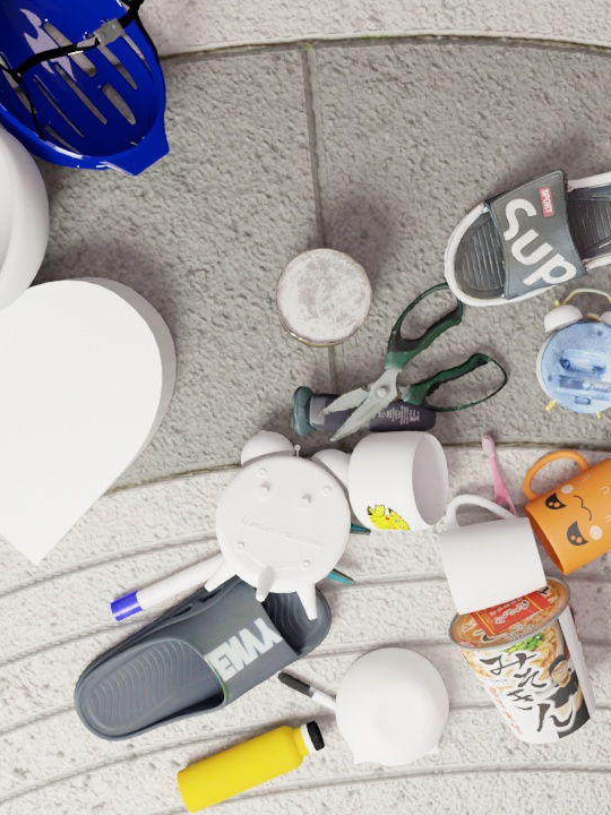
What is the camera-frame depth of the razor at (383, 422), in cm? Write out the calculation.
Edge pixels: (292, 412), (436, 412)
Real size across the line of sight ~ 14.0 cm
Size in the image = 436 - 292 = 144 px
Focal length ~ 1040 px
Depth = focal length * real size / size in the image = 1040 * 14.0 / 144 = 101.1 cm
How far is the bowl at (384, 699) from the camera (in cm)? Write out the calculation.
Edge pixels: (391, 647), (391, 766)
Real size across the line of sight ~ 11.7 cm
Size in the image = 766 - 647 = 119 px
Depth = focal length * real size / size in the image = 1040 * 11.7 / 119 = 102.3 cm
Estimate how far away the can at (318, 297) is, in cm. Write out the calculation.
Edge pixels: (324, 247), (324, 347)
Real size across the line of sight ~ 9.4 cm
Size in the image = 347 - 247 = 100 px
Depth = focal length * real size / size in the image = 1040 * 9.4 / 100 = 97.8 cm
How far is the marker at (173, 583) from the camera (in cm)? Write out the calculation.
Edge pixels: (111, 612), (223, 562)
Real size across the line of sight ~ 12.0 cm
Size in the image = sqrt((223 - 111)**2 + (612 - 562)**2) = 123 px
Depth = focal length * real size / size in the image = 1040 * 12.0 / 123 = 101.5 cm
